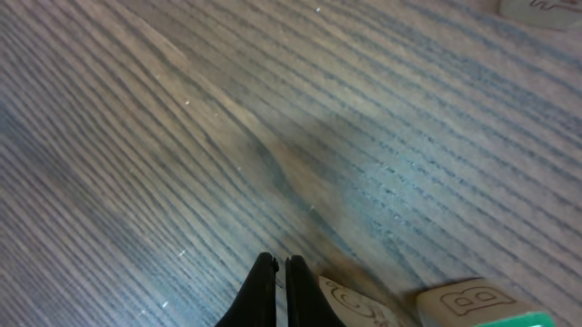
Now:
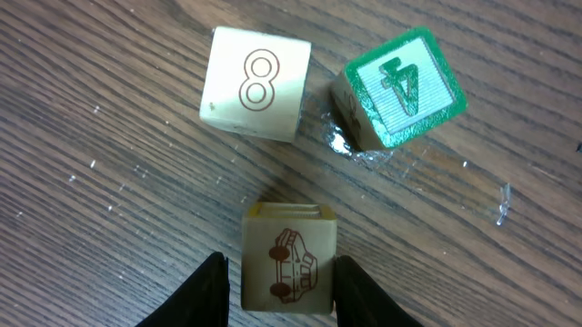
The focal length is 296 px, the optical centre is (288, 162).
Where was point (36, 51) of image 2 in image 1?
[142, 184]
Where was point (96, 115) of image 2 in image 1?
[180, 259]
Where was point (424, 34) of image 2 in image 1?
[543, 324]
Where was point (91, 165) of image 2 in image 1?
[162, 306]
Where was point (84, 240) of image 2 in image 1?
out of view
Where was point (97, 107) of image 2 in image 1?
[183, 251]
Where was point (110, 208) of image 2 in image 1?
out of view
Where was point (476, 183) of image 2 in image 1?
out of view
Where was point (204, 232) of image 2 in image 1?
out of view
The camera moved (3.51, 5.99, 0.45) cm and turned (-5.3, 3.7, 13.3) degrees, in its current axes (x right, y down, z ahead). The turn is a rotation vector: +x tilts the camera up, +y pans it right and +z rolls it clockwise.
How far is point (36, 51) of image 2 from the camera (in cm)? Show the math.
Match in image 1: (142, 184)
Lens distortion: small
Without the rotation = (142, 184) rotated by (5.3, -3.7, -13.3) degrees = (125, 193)
Shift in y = 193 − 51 = 142 px
Pixels from centre = 193 − 162 = 31 px
Depth = (focal length × move down − pixels from centre × move ahead) ÷ shift = (296 × 5.99 − 31 × 0.45) ÷ 142 = (1773.04 − 13.95) ÷ 142 = 1759.09 ÷ 142 = 12.4 cm
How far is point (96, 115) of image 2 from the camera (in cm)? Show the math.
Match in image 1: (180, 259)
Lens distortion: small
Without the rotation = (180, 259) rotated by (5.3, -3.7, -13.3) degrees = (184, 256)
Shift in y = 256 − 115 = 141 px
Pixels from centre = 256 − 162 = 94 px
Depth = (focal length × move down − pixels from centre × move ahead) ÷ shift = (296 × 5.99 − 94 × 0.45) ÷ 141 = (1773.04 − 42.3) ÷ 141 = 1730.74 ÷ 141 = 12.3 cm
